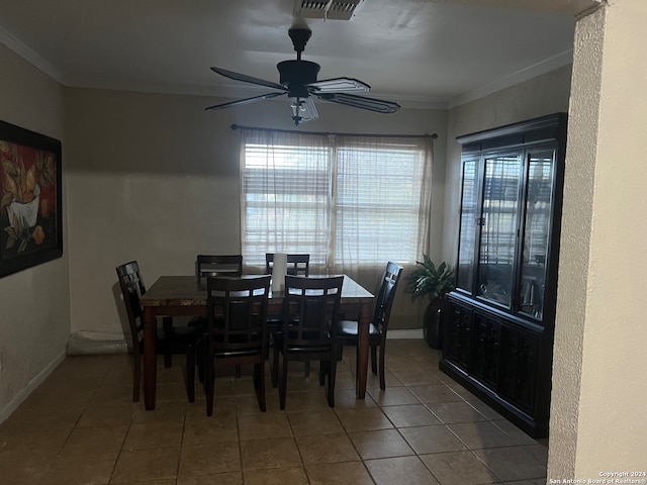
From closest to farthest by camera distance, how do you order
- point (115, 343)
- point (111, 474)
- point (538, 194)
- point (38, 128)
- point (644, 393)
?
point (644, 393) < point (111, 474) < point (538, 194) < point (38, 128) < point (115, 343)

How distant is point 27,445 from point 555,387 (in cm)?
290

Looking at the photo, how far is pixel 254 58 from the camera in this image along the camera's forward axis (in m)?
3.62

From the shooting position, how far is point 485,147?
3645 millimetres

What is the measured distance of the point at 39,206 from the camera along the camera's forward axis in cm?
372

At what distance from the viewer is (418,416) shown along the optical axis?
3.30 meters

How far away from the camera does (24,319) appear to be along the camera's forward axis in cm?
345

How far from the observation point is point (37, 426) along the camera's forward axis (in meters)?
3.04

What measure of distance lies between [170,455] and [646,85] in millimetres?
2761

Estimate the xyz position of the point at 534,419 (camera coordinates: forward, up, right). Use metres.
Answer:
(3.04, -1.11, 1.32)

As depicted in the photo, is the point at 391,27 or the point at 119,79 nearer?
the point at 391,27

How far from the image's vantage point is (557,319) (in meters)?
1.26

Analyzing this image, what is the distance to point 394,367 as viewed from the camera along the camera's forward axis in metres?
4.30

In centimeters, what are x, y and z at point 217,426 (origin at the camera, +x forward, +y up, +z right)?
(308, -117, -67)

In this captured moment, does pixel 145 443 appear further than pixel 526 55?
No

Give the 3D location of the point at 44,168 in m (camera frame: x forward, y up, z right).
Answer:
(3.81, 0.58, -2.18)

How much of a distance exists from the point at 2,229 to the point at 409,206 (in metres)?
3.54

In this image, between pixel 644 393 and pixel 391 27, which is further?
pixel 391 27

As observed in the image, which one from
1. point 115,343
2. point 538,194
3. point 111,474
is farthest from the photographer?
point 115,343

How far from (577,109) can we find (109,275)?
4342 millimetres

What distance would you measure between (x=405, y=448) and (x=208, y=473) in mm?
1137

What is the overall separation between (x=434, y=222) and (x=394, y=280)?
171 cm

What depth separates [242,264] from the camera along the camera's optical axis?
4.59m
